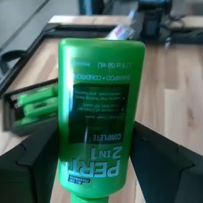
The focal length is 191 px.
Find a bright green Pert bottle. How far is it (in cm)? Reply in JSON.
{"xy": [99, 97], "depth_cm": 7.9}
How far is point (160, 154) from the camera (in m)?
0.070
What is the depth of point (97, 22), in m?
0.723
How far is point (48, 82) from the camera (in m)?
0.448
